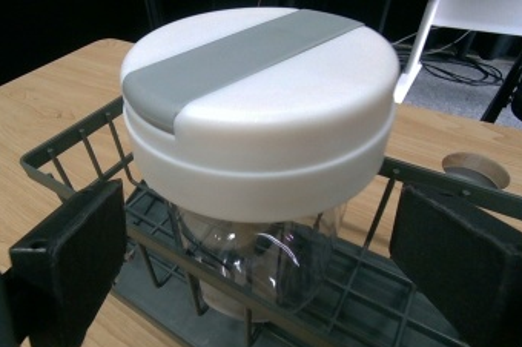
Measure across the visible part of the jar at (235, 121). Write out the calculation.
Real span: about 7.5 cm
Opposite edges: (124, 64), (363, 187)
Span in the image = sqrt((363 - 124)^2 + (187 - 64)^2) = 269 px
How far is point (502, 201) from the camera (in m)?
0.130
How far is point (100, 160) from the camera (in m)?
0.323
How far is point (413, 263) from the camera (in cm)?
8.4
